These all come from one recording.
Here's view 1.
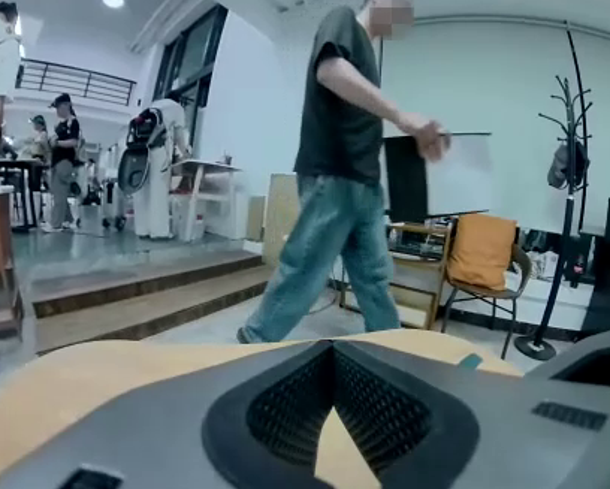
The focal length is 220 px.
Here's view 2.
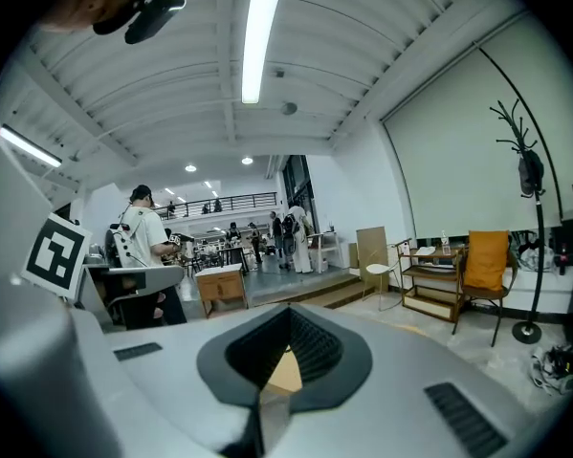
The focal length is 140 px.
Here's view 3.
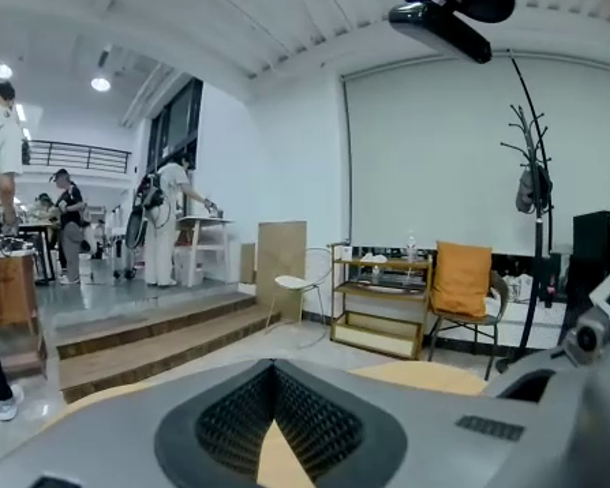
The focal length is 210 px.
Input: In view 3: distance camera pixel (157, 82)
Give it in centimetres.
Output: 358.0
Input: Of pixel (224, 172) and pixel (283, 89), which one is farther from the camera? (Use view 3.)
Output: pixel (224, 172)
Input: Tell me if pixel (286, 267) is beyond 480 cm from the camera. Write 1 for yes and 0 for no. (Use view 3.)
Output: 0
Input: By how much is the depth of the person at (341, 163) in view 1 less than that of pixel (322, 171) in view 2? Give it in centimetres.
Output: 257.8
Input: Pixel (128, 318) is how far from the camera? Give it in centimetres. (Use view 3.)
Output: 115.1
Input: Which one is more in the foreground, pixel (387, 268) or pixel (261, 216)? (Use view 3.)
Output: pixel (387, 268)
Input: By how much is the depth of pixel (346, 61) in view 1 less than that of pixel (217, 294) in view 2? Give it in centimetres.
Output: 119.5
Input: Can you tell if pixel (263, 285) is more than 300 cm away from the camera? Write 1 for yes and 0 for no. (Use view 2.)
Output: 0
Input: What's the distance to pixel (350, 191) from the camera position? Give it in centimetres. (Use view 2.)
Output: 246.5
